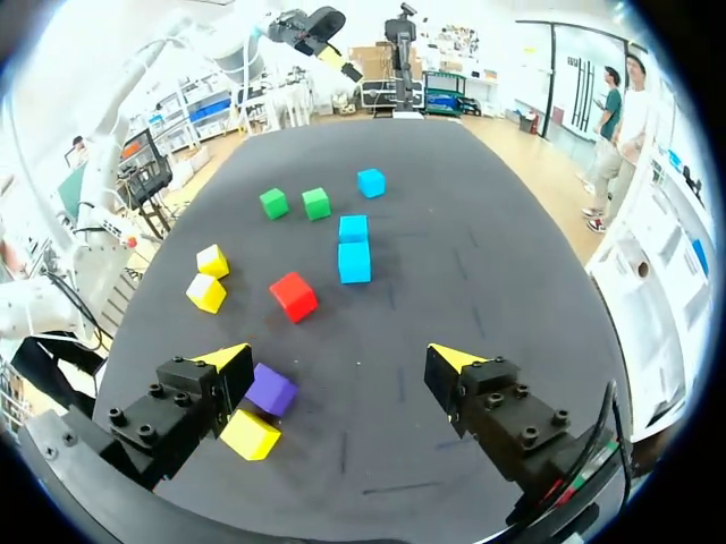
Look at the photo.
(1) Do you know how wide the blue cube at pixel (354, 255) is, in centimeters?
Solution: 3cm
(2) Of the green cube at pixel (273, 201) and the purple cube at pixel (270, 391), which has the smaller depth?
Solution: the purple cube
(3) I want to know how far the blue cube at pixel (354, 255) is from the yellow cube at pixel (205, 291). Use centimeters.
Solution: 16cm
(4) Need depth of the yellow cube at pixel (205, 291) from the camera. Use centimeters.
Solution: 22cm
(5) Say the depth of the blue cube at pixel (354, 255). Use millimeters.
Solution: 232mm
